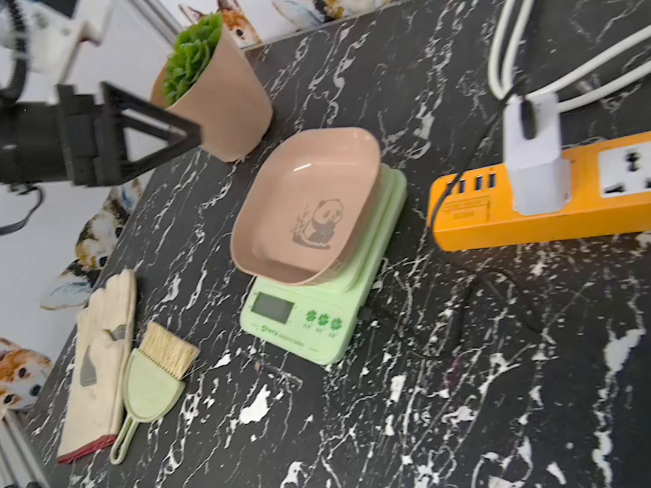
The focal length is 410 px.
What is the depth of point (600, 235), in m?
0.27
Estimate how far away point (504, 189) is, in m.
0.30
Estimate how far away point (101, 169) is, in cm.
28.9
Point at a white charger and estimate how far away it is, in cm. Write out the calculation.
Position in the image: (536, 165)
Endpoints: (525, 99), (545, 213)
Size in pixels = √((545 − 525)² + (213 − 99)²) = 116 px
Physical size ≈ 7.1 cm
Distance from the camera = focal length × physical size / size in pixels = 410 × 7.1 / 116 = 25.1 cm
